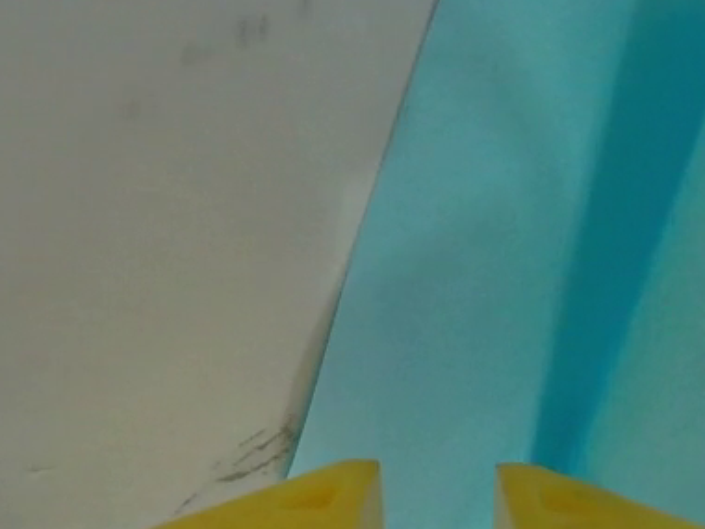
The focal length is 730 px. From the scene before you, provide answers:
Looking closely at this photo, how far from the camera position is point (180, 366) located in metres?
0.088

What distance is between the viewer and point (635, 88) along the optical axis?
0.405 feet

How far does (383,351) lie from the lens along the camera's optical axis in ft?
0.368

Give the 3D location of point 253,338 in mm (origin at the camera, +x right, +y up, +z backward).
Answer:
(-12, -9, -94)

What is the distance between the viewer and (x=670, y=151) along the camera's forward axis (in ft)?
0.468

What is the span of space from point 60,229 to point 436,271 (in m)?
0.057

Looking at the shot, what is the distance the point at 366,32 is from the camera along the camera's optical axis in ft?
0.272

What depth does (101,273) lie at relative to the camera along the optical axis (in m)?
0.076

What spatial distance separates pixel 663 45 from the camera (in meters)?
0.124

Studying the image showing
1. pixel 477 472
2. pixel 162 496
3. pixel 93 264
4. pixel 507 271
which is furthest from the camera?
pixel 477 472

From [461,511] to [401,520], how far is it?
0.021 m

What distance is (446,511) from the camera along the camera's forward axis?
15.0cm

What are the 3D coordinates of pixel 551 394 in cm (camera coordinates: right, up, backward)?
(4.4, -2.8, -15.5)

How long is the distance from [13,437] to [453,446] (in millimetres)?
84

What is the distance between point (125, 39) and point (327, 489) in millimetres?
50

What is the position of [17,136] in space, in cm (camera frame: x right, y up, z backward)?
(-2.8, 1.1, -6.5)

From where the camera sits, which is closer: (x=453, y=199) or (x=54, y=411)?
(x=54, y=411)

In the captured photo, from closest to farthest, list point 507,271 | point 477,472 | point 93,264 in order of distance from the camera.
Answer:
point 93,264 < point 507,271 < point 477,472

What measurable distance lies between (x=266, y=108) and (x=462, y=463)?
9.3cm

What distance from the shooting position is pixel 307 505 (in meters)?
0.078

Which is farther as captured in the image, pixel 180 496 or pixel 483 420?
pixel 483 420

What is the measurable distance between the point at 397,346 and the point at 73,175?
59mm

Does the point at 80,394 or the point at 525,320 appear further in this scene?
the point at 525,320
